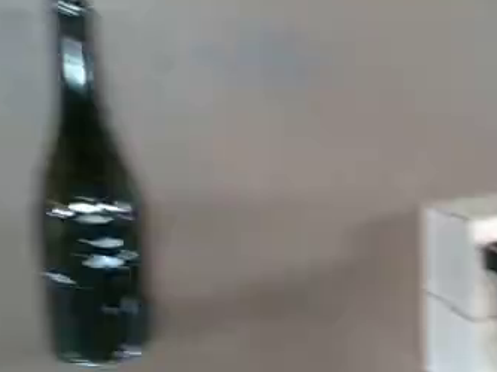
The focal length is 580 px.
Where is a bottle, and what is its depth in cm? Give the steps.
Pixel: (91, 253)
Edges: (43, 182), (130, 176)
Span in the image = √((130 - 43)² + (182 - 176)²) = 87 px
Actual span ≈ 6.9 cm
Distance = focal length · actual span / span in the image = 580 · 6.9 / 87 = 46.0 cm
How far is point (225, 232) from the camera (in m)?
0.564
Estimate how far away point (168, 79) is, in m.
0.517
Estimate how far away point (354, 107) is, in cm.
57.6
